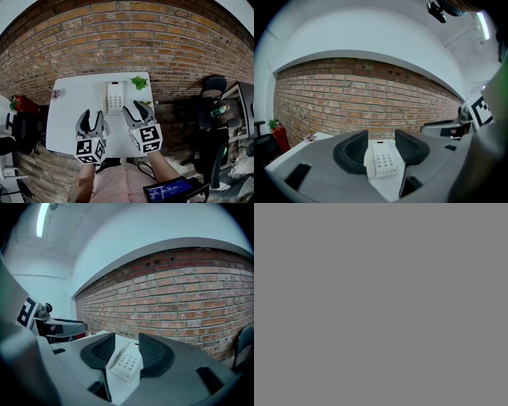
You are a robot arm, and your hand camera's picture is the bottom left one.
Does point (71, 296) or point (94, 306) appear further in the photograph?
point (71, 296)

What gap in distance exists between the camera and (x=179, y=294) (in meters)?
0.30

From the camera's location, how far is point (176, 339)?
30.0 cm

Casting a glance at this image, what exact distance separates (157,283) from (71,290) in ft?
7.35

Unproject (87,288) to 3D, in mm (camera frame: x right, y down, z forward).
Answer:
(-757, -288, 1005)

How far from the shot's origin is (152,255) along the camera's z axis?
381 millimetres

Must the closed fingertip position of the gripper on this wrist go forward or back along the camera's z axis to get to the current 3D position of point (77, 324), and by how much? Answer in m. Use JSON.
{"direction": "forward", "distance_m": 0.048}

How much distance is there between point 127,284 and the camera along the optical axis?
510mm

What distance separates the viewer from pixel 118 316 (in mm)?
575

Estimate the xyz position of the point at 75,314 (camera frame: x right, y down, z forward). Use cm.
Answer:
(-171.4, 35.7, 163.6)

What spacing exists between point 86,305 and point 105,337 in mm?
1235

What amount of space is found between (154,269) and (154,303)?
0.25m

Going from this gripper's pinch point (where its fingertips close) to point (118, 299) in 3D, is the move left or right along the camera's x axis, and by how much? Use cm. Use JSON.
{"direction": "left", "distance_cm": 7.0}

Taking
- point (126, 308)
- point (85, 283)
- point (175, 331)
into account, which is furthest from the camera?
point (85, 283)

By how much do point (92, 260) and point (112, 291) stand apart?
0.55m

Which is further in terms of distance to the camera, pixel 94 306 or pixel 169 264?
pixel 94 306

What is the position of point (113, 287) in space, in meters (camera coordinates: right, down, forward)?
(-0.142, -0.163, 0.609)

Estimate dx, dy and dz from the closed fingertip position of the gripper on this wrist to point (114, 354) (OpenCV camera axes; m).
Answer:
(-0.055, 0.203, 0.140)

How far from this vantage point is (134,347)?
0.29 meters

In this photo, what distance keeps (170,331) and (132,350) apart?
277 mm

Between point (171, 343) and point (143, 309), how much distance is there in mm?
391

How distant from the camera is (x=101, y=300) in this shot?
0.73 meters

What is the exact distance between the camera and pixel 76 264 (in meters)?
1.41

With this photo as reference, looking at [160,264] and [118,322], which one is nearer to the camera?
[160,264]

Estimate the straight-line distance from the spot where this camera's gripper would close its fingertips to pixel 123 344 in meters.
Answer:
0.28

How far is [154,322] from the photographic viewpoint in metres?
0.39

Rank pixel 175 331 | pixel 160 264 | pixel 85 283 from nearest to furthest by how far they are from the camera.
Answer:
1. pixel 175 331
2. pixel 160 264
3. pixel 85 283
